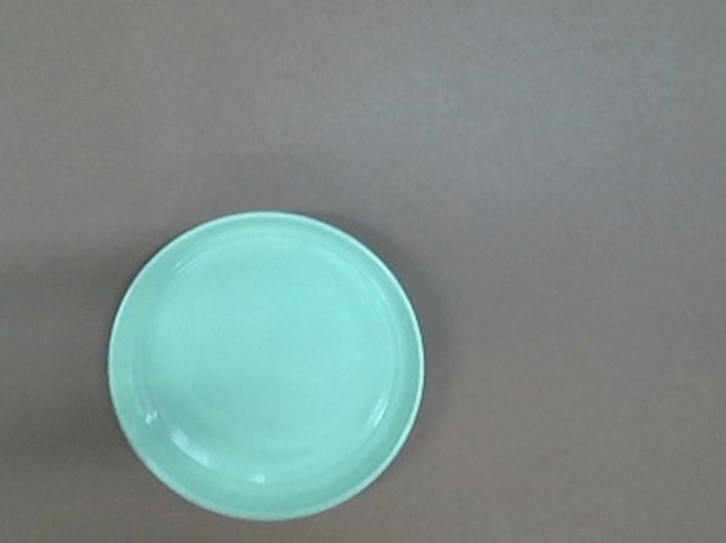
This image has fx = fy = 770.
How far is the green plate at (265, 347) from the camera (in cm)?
48.6
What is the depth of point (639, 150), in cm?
49.1
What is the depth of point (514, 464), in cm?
52.4
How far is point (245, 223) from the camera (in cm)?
47.7
